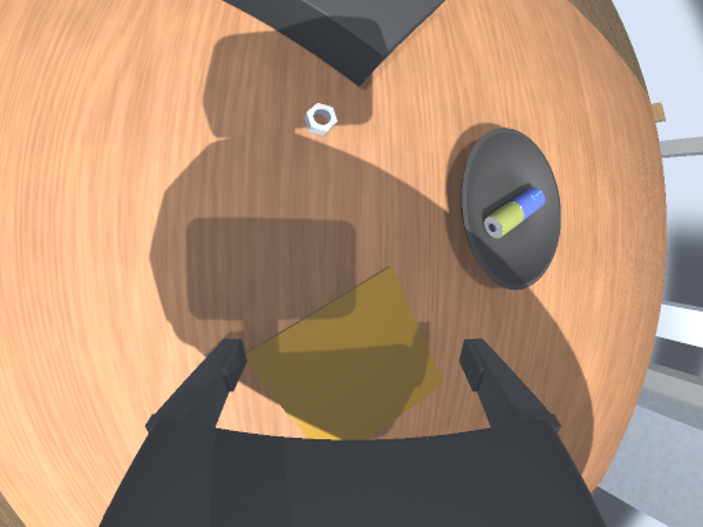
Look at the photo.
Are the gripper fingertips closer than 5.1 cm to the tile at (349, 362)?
Yes.

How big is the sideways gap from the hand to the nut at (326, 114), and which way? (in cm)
1.3 cm to the left.

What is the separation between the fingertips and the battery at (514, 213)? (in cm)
About 11.8 cm.

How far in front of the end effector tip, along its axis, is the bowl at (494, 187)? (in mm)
About 76 mm.

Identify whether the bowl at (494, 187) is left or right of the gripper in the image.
Right.

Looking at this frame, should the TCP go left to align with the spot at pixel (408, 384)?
No.

